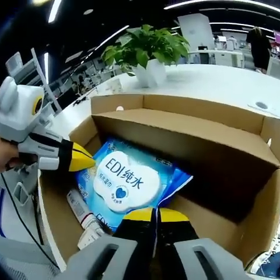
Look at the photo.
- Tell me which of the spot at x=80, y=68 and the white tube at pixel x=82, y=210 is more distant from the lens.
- the spot at x=80, y=68
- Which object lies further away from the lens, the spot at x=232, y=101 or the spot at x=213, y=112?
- the spot at x=232, y=101
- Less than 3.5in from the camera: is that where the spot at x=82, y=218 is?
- no
